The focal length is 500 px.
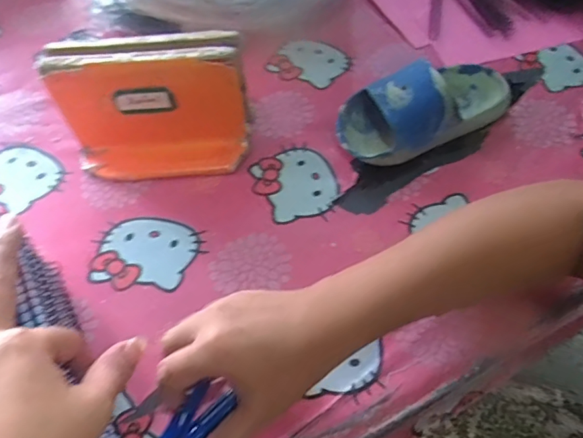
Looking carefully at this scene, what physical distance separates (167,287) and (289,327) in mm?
152

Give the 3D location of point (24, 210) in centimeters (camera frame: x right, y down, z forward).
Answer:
(-24.0, -0.7, 45.4)

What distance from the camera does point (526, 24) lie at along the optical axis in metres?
0.572

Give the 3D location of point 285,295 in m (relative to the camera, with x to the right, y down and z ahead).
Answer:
(-0.004, 0.049, 0.325)

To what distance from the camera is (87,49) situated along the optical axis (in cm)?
40.9

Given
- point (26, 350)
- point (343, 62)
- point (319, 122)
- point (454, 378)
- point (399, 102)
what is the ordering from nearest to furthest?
point (26, 350)
point (454, 378)
point (399, 102)
point (319, 122)
point (343, 62)

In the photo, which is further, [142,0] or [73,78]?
[142,0]

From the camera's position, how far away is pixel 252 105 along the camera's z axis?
1.679ft

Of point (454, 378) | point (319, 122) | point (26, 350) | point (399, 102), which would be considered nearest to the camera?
point (26, 350)

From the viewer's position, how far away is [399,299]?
32.2 centimetres

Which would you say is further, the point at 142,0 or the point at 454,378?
the point at 142,0

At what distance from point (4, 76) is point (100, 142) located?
187 mm

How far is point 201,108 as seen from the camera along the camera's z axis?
0.438 meters

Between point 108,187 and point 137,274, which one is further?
point 108,187

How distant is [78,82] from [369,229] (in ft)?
0.882

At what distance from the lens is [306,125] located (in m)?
0.501

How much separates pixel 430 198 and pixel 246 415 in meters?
0.256

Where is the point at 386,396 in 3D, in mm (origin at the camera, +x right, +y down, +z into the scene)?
(67, 126, 357)

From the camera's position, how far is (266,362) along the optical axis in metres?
0.294

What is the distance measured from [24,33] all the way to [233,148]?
1.080ft

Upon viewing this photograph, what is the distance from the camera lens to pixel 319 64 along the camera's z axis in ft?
1.807

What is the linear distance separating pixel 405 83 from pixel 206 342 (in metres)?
0.295

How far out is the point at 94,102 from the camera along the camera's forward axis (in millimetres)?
423
